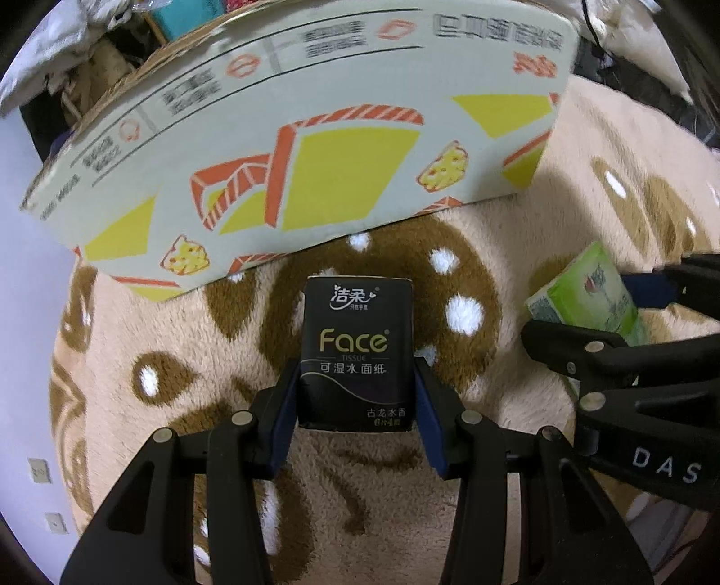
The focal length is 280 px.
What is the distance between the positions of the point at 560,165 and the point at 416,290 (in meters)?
0.156

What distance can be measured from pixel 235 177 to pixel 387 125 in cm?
5.6

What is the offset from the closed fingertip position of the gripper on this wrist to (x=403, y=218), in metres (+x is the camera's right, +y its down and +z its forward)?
(0.024, -0.073, 0.005)

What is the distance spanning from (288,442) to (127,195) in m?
0.105

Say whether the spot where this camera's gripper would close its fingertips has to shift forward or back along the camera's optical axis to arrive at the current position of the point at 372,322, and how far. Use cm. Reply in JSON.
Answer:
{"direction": "back", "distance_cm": 2.3}

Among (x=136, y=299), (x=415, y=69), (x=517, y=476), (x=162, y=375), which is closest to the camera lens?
(x=415, y=69)

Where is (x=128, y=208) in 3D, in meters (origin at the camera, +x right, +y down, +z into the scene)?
(-0.086, -0.032, 0.075)

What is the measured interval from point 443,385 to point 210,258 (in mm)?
117

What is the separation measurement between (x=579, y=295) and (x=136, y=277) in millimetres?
210

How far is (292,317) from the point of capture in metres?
0.135

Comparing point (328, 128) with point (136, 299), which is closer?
point (328, 128)

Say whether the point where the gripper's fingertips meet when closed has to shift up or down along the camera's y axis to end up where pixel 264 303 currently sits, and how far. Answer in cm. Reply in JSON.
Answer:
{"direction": "up", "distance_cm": 3.0}

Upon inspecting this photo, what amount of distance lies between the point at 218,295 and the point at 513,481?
183mm

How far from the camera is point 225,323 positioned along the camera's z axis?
0.446ft

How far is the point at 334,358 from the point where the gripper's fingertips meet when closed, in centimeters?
2.9

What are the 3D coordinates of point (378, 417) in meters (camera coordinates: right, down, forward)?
(0.008, 0.047, 0.097)

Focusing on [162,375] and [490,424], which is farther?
[162,375]

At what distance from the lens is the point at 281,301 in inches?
5.46

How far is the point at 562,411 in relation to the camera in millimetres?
101

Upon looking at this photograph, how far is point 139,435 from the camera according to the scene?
12.0 cm

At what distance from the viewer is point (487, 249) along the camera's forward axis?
132 mm

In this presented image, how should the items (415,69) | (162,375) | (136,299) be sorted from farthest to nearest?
1. (136,299)
2. (162,375)
3. (415,69)

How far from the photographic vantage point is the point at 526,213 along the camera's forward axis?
0.138m

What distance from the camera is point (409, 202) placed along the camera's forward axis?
0.124 m

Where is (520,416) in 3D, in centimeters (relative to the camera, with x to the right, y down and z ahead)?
(7.7, 5.7, 10.4)

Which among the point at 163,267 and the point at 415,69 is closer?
the point at 415,69

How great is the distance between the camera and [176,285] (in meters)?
0.130
